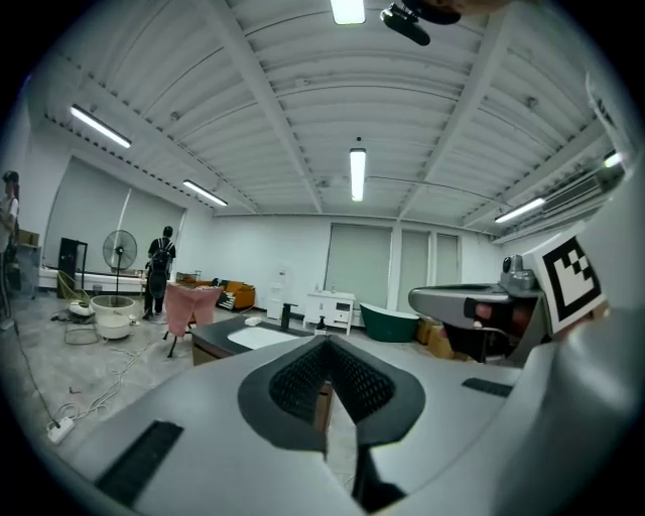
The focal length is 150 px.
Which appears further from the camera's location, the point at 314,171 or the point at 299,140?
the point at 314,171

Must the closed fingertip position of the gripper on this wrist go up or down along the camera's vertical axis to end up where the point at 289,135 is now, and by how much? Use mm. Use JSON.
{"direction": "up", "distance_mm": 1615}

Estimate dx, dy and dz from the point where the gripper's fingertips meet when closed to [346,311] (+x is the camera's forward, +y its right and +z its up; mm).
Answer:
(2892, 414, -995)

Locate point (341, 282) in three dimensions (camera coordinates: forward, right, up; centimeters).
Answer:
(372.7, 38.8, -54.8)

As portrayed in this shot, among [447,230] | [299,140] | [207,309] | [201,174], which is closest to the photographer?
[207,309]

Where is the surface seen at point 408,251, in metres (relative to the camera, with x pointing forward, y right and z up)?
(3.550, 2.086, 0.230)

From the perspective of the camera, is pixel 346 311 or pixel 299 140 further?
pixel 346 311

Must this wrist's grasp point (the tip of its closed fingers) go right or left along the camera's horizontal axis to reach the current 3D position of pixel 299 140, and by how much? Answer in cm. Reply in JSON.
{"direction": "left", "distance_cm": 35.7}

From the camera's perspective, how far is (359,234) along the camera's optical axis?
3837mm

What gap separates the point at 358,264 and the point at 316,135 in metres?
2.85

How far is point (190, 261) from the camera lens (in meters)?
3.90

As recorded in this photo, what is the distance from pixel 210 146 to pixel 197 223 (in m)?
3.23

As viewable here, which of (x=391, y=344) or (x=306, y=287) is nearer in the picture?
(x=391, y=344)

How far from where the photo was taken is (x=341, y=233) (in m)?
3.92

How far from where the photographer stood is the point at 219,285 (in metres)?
3.93

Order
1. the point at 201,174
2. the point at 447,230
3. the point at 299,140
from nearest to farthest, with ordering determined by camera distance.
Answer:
the point at 299,140 → the point at 201,174 → the point at 447,230

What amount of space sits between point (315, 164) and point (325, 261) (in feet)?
7.23

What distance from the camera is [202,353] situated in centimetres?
59.6

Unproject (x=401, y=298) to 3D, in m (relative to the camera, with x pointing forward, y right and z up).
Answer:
(3.412, 1.840, -0.927)

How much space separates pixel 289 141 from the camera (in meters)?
1.60

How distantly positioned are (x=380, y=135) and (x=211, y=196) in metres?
3.40

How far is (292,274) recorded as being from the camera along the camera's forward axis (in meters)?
3.82

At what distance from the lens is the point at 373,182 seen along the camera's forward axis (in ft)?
8.33

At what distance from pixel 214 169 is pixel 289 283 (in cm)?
306.8

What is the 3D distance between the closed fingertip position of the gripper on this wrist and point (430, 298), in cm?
9.7

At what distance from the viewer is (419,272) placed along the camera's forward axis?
3.43 meters

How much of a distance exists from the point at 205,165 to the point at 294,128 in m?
2.01
